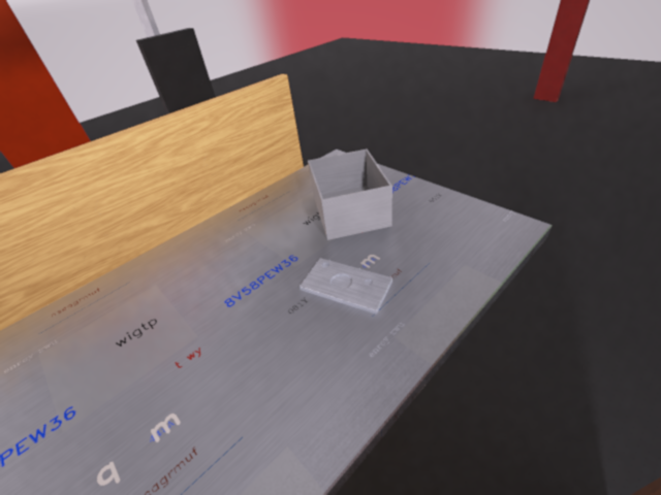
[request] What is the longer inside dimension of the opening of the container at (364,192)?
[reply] 140 mm
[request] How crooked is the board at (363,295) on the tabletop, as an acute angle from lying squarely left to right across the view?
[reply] 27 degrees
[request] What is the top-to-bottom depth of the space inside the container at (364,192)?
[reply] 80 mm
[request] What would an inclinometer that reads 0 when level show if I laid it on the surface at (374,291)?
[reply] 0 degrees
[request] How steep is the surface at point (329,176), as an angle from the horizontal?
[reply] 90 degrees
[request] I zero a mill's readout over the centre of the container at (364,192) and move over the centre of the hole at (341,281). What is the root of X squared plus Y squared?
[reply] 193 mm
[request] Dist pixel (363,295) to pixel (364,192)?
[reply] 171 mm
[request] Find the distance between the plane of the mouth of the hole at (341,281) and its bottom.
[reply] 5 mm
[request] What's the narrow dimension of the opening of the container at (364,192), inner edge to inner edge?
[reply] 112 mm
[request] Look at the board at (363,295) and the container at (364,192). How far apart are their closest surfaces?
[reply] 54 mm
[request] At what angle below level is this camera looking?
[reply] 41 degrees
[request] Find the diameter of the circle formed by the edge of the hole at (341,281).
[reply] 33 mm
